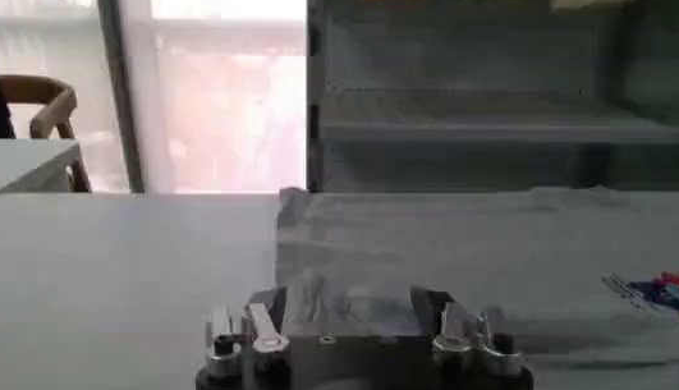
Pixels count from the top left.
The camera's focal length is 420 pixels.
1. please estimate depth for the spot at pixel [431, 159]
I'd estimate 1.41 meters.
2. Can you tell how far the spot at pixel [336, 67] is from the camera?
Roughly 1.30 meters.
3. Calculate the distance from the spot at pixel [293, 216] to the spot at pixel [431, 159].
Best guess: 1.06 meters.
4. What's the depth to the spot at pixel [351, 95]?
Somewhere near 1.28 meters.
